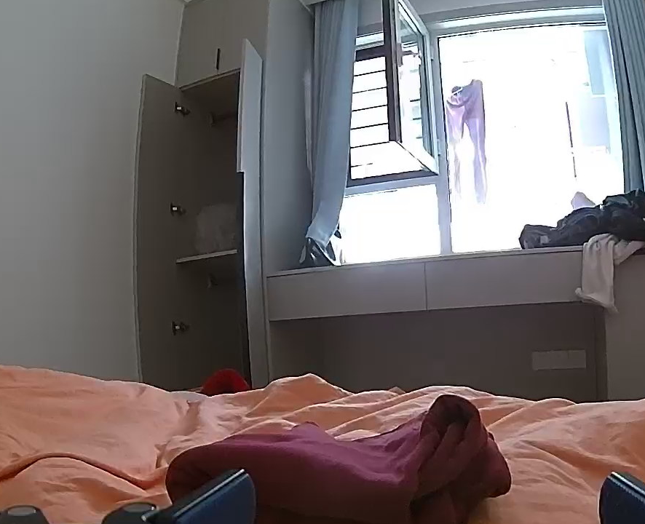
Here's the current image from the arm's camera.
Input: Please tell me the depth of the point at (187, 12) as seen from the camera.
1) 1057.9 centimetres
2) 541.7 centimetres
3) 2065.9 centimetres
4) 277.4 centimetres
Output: 4) 277.4 centimetres
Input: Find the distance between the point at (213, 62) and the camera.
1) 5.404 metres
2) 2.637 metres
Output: 2) 2.637 metres
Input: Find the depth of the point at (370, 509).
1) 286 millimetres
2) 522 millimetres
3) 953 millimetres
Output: 1) 286 millimetres
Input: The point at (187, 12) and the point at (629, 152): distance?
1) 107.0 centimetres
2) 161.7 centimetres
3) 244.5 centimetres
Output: 3) 244.5 centimetres
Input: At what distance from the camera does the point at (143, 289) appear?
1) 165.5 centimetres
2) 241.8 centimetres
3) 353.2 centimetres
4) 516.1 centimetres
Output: 2) 241.8 centimetres
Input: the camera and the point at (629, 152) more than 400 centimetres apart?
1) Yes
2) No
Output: 2) No
